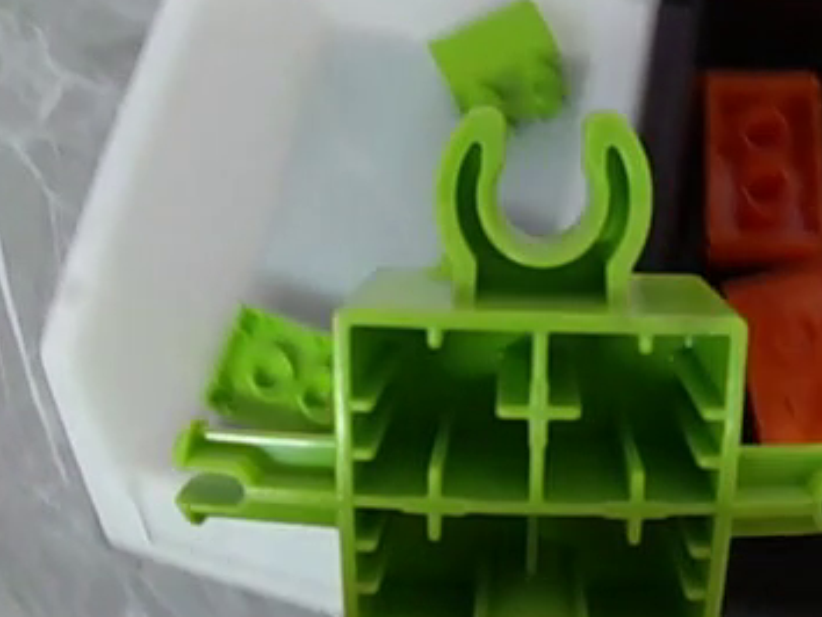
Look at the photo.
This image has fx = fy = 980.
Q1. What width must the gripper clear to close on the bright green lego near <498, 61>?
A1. Roughly 0.031 m.

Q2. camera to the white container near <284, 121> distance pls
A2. Roughly 0.286 m.

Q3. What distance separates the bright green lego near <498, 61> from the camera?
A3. Roughly 0.261 m.

